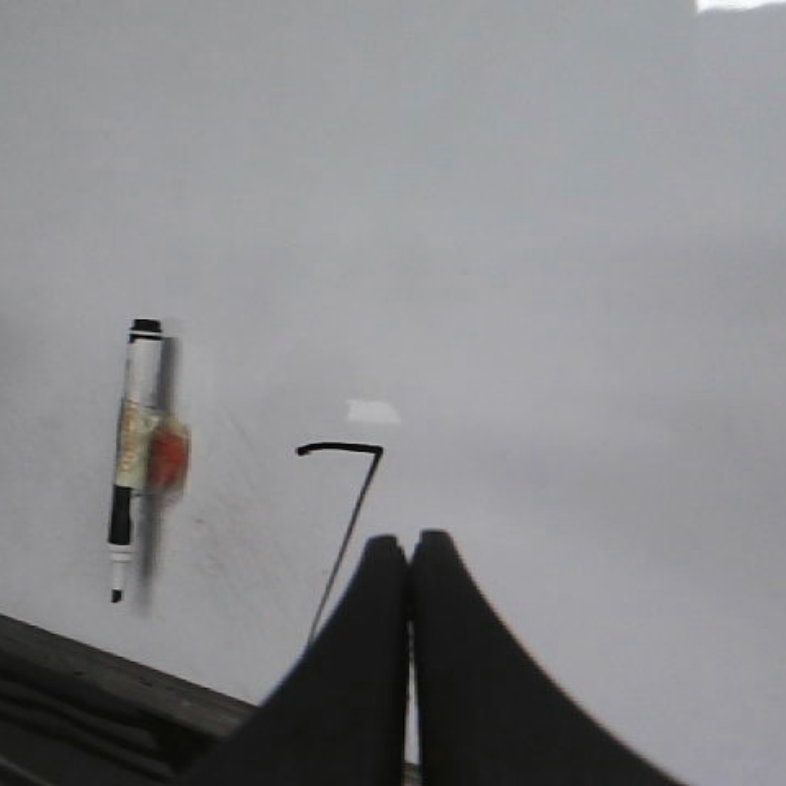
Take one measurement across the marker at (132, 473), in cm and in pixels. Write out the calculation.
Real size ≈ 13.8 cm
Edges: (118, 602), (150, 319)
Size in pixels = √((150 − 118)² + (602 − 319)²) = 285 px
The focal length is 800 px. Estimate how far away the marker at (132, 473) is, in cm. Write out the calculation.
Distance from the camera = focal length × real size ÷ size in pixels = 800 × 13.8 ÷ 285 = 38.7 cm
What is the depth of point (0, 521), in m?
0.471
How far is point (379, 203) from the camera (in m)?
0.351
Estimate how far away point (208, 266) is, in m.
0.398
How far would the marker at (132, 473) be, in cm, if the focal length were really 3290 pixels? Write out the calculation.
Distance from the camera = focal length × real size ÷ size in pixels = 3290 × 13.8 ÷ 285 = 159.3 cm
